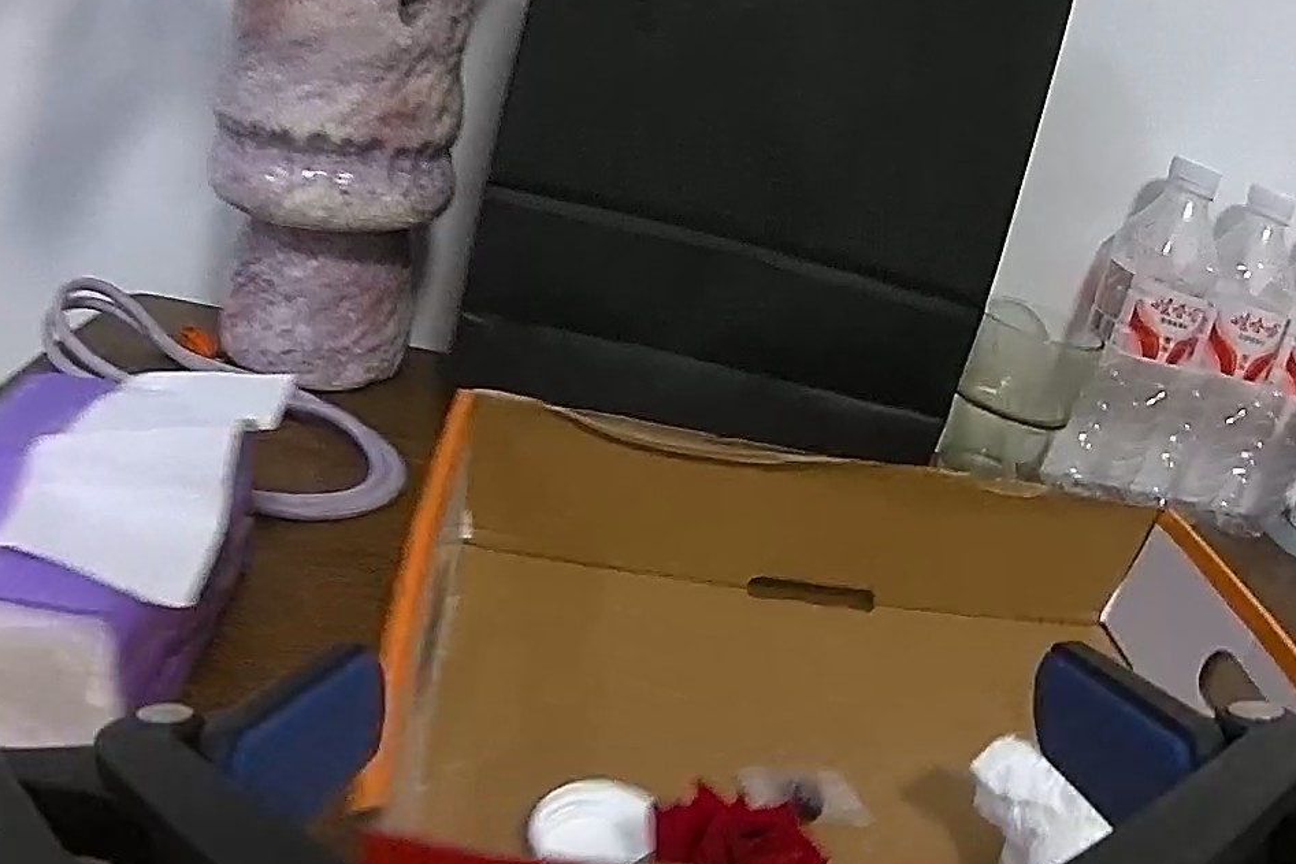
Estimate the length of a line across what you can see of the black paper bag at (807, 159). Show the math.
Real size: about 24.8 cm
Edges: (508, 80), (1013, 214)
Apparent size = sqrt((1013 - 508)^2 + (214 - 80)^2) = 522 px
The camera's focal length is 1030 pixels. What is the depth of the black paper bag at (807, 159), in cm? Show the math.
Depth = focal length * real size / apparent size = 1030 * 24.8 / 522 = 48.9 cm
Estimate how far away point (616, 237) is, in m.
0.484
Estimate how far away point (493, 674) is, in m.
0.350
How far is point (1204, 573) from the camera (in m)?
0.412
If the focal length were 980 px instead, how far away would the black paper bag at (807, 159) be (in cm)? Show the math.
Depth = focal length * real size / apparent size = 980 * 24.8 / 522 = 46.6 cm
